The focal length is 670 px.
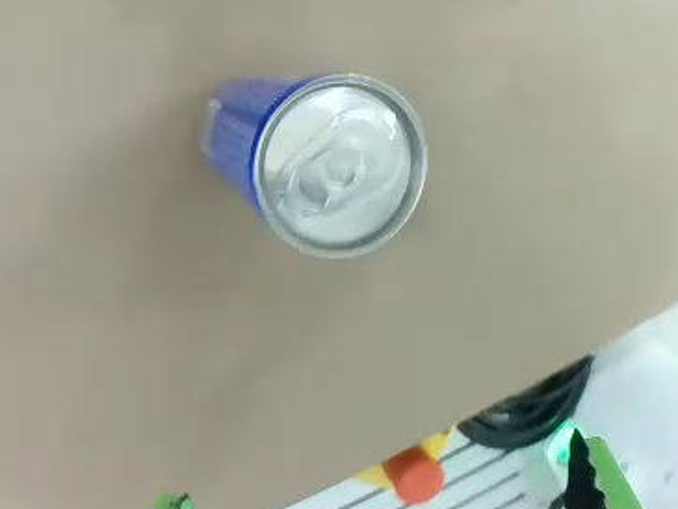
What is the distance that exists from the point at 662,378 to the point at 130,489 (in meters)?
0.442

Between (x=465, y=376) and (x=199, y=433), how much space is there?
0.156 m

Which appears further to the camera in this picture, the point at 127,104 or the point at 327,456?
the point at 327,456

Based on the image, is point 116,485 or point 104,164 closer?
point 104,164

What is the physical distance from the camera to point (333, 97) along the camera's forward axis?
18.4 cm

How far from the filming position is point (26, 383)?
0.303 meters

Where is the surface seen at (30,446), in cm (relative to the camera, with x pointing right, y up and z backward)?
(-15.9, -9.6, -31.0)

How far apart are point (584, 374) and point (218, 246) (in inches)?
14.47

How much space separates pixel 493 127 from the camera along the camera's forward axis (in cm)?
34.8

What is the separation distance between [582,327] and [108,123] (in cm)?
30.0

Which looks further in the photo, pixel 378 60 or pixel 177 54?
pixel 378 60

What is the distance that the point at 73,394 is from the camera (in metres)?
0.312

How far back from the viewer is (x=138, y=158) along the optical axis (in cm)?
29.6

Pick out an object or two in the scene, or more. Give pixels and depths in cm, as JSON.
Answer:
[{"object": "blue can", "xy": [327, 166], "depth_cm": 18.7}]

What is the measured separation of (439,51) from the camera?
0.328 meters

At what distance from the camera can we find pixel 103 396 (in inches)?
12.50

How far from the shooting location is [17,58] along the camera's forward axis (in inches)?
10.47

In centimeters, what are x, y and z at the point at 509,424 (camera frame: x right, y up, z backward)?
(14.1, -13.9, -53.0)
